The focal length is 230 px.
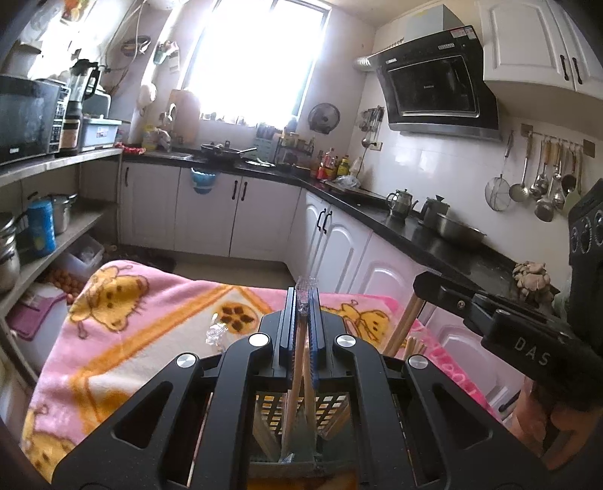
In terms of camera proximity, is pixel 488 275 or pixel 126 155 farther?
pixel 126 155

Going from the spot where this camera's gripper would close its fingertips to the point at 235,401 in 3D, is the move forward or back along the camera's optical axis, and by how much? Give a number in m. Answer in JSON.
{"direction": "back", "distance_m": 0.080}

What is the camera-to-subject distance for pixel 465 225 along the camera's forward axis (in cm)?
77.3

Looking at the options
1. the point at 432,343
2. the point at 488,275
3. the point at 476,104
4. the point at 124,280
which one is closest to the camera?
the point at 124,280

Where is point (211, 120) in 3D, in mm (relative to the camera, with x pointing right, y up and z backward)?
(-760, 1021, -1683)

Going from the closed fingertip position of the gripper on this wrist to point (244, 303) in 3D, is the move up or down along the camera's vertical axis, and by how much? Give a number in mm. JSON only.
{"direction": "down", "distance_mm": 100}

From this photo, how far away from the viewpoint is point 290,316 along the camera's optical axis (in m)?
0.093

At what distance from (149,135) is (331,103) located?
1.613m

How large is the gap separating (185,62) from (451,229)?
2275mm

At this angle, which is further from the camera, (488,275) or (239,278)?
(239,278)

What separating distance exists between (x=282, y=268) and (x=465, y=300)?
167.8cm

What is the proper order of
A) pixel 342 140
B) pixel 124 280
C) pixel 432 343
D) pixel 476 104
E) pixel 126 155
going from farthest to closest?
pixel 342 140
pixel 126 155
pixel 476 104
pixel 432 343
pixel 124 280

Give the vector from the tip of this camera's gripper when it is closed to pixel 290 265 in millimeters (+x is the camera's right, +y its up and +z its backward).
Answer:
(-75, -147, -1516)

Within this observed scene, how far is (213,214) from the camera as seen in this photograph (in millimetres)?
1449

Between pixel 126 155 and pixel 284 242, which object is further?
pixel 284 242

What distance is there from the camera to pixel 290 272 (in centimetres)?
163.8

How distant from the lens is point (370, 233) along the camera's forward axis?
0.876 meters

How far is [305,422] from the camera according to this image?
174 mm

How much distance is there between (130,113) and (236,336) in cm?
176.1

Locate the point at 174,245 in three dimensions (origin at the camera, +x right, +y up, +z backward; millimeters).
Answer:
(-876, -34, -1445)

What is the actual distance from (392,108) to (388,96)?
97 millimetres

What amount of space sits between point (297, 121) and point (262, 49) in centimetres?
83.9

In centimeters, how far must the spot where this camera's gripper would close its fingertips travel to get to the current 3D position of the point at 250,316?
34.3

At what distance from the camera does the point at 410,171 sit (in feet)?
4.501

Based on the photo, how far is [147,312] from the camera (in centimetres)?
34.8

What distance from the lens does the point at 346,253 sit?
3.351ft

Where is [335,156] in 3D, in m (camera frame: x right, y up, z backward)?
(0.297, 0.711, -1.875)
